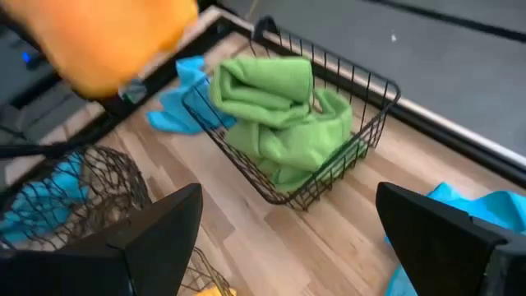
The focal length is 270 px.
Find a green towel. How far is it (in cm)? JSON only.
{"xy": [289, 136], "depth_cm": 39.3}
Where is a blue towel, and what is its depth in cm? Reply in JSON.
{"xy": [499, 208], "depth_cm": 31.9}
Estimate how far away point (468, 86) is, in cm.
140.3
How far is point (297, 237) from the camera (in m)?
0.406
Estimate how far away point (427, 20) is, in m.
1.747
